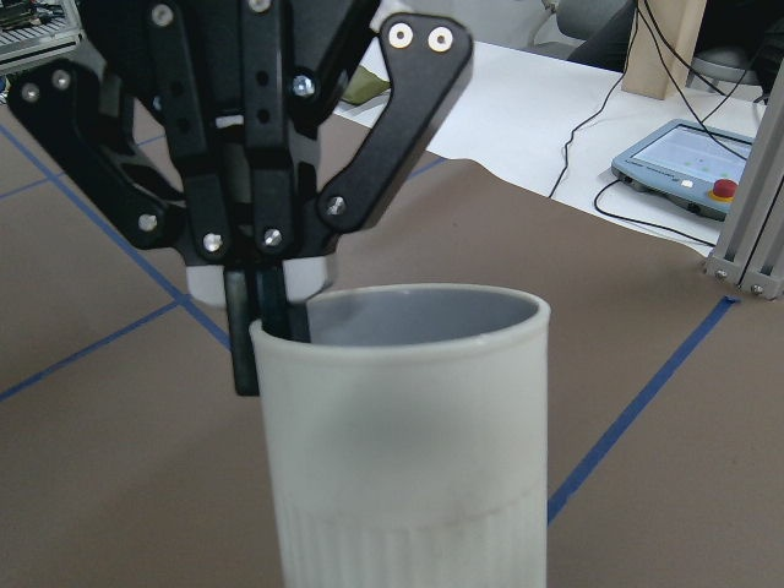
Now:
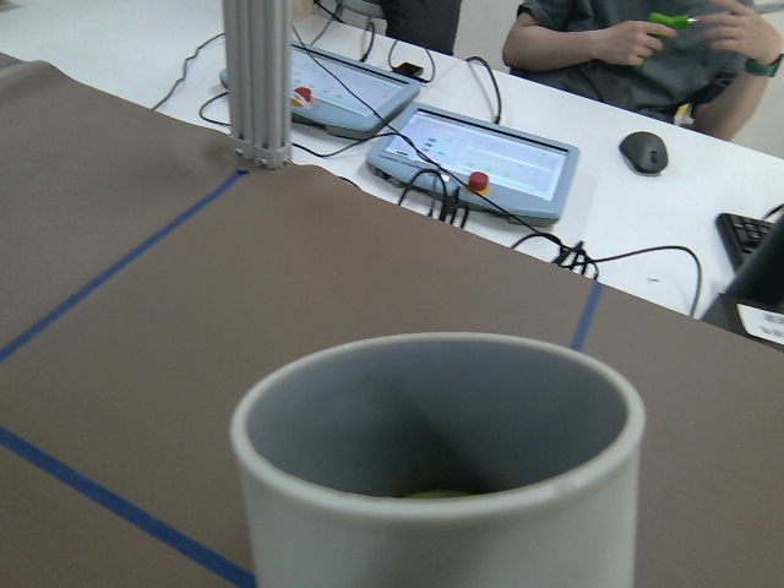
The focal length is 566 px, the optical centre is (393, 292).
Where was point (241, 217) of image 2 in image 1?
[753, 364]
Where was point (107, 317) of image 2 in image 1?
[638, 494]
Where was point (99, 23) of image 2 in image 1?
[472, 109]
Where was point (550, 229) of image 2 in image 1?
out of view
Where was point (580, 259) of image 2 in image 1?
out of view
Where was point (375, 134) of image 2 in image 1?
out of view
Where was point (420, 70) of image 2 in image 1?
out of view
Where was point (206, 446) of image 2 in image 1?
out of view
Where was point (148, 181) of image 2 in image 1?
[620, 305]
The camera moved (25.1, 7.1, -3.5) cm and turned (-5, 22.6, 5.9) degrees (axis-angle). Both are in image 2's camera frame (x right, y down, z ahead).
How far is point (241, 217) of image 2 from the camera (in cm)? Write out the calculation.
In image 1: (753, 364)
Lens distortion: small
Corrected for the turn = (753, 364) rotated by (5, -22.6, -5.9) degrees = (493, 286)
Parallax in x = 493 - 241 = 252 px
Pixels from centre = 493 - 393 = 100 px
Depth = (focal length * move right - pixels from centre * move ahead) / parallax = (566 * 25.1 - 100 * (-3.5)) / 252 = (14206.6 - (-350)) / 252 = 14556.6 / 252 = 57.8 cm
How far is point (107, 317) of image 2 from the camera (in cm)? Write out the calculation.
In image 1: (638, 494)
Lens distortion: small
Corrected for the turn = (638, 494) rotated by (5, -22.6, -5.9) degrees = (413, 412)
Parallax in x = 413 - 107 = 306 px
Pixels from centre = 413 - 393 = 20 px
Depth = (focal length * move right - pixels from centre * move ahead) / parallax = (566 * 25.1 - 20 * (-3.5)) / 306 = (14206.6 - (-70)) / 306 = 14276.6 / 306 = 46.7 cm
